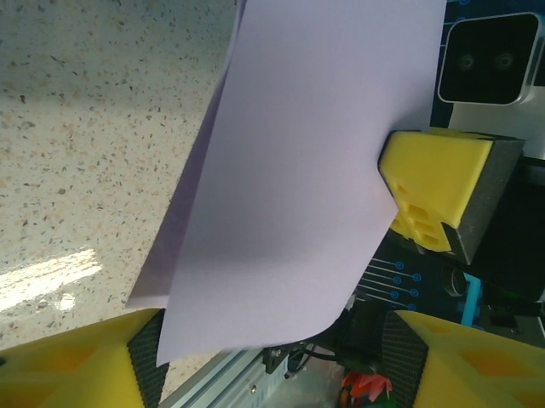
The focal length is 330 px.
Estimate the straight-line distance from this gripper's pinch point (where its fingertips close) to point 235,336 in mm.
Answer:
22

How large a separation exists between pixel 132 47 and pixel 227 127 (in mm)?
155

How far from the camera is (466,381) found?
0.056 m

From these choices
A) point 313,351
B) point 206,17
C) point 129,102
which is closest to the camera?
point 129,102

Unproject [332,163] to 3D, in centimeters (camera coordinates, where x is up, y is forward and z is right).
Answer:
(1.3, 11.0, 2.0)

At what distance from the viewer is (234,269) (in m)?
0.099

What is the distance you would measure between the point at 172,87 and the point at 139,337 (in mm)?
193

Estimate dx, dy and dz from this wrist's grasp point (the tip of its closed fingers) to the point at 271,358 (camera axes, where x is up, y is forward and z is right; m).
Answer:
(-0.164, 0.329, -0.003)

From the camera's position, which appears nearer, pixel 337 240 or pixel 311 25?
pixel 311 25

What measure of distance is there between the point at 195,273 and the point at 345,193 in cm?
5.9

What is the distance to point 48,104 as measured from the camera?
0.164m

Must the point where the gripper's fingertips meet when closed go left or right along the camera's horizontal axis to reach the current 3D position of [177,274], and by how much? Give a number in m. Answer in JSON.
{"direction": "left", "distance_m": 0.026}

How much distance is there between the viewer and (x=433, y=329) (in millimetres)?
75

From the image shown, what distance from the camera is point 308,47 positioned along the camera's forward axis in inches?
3.57

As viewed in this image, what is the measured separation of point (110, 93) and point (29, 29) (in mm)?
46

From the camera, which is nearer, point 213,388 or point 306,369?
point 213,388

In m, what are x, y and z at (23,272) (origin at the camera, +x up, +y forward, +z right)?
(-0.035, 0.167, -0.127)

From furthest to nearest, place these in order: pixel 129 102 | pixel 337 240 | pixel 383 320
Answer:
1. pixel 383 320
2. pixel 129 102
3. pixel 337 240

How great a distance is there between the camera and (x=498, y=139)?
0.407ft

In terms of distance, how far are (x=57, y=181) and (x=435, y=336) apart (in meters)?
0.186

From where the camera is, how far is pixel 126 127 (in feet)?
0.665

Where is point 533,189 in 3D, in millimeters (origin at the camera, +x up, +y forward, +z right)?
(7, 153, 122)

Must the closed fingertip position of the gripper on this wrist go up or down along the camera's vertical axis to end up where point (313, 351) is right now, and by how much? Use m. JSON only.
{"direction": "down", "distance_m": 0.204}

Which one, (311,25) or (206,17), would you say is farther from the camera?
(206,17)

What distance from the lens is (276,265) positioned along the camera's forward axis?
109mm

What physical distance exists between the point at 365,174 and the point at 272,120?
0.048m

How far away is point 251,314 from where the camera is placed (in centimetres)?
11.0
